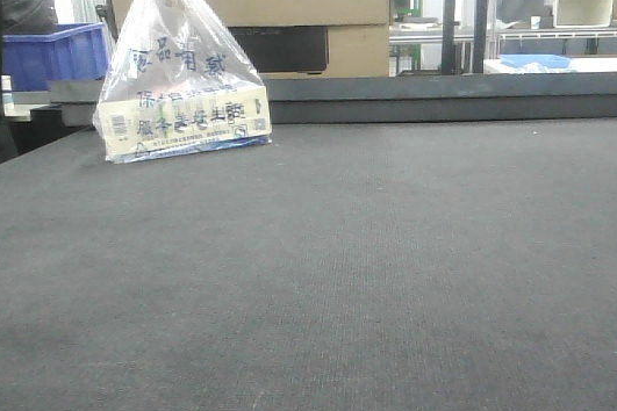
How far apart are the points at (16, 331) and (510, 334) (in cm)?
32.3
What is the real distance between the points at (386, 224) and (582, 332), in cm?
24.9
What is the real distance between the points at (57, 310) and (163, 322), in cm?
8.6
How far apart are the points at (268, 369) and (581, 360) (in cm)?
18.3
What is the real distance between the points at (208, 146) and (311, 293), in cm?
51.5
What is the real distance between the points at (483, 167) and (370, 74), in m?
0.396
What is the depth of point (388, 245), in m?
0.506
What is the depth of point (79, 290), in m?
0.432
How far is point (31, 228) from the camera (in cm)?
57.1
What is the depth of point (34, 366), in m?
0.337
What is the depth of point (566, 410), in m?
0.293
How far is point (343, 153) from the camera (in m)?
0.816
